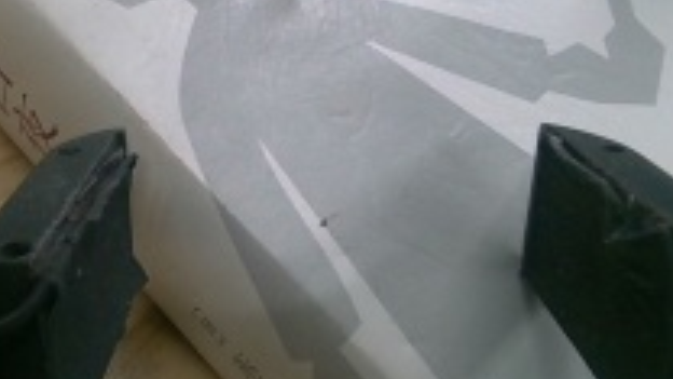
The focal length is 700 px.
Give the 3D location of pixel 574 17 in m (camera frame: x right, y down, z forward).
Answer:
(0.042, -0.031, 0.130)

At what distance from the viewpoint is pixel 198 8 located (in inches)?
4.17

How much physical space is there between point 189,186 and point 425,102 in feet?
0.13

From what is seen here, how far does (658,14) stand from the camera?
0.14 meters

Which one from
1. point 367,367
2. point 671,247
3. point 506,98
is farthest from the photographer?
point 506,98

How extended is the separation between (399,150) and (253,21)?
0.100 feet

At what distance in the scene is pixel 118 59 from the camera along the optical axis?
0.320 feet

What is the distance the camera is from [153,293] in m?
0.12

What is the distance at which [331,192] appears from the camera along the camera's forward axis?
98mm

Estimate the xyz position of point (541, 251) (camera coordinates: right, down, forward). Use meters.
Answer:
(0.026, 0.008, 0.096)

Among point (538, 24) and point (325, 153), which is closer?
point (325, 153)

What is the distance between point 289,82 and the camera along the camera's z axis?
0.10 meters

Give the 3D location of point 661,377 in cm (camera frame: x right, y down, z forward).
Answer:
(3.1, 1.8, 7.3)

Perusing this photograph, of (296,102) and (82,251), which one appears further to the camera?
(296,102)

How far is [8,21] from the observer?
0.335 ft

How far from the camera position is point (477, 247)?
10.1cm

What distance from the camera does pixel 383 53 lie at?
11.2 centimetres

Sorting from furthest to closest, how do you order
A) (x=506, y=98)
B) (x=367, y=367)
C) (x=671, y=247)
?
1. (x=506, y=98)
2. (x=367, y=367)
3. (x=671, y=247)

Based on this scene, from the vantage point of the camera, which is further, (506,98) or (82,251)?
(506,98)

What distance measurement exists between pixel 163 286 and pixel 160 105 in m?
0.03

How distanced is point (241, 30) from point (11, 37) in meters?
0.04

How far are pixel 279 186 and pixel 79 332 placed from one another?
0.03 meters
